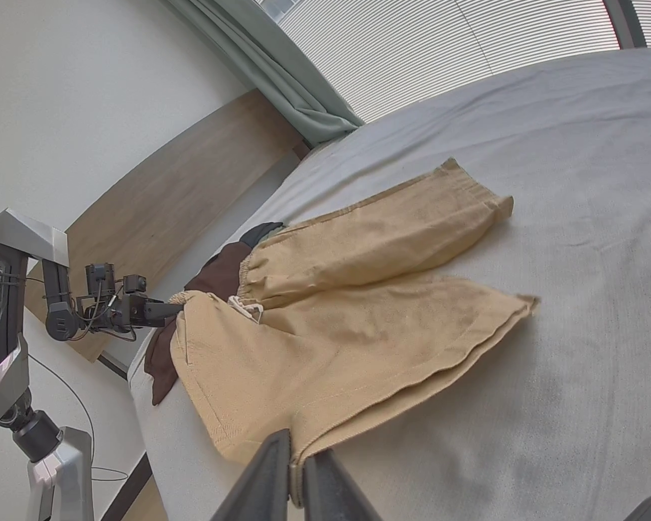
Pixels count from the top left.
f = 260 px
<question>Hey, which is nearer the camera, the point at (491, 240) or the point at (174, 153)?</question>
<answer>The point at (491, 240).</answer>
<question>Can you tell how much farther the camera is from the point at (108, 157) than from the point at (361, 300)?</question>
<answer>49.2 cm.</answer>
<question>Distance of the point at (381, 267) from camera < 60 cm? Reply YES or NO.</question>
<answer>YES.</answer>
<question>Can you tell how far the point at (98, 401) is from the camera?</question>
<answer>69.4 cm.</answer>
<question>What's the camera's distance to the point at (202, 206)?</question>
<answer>103.1 cm.</answer>
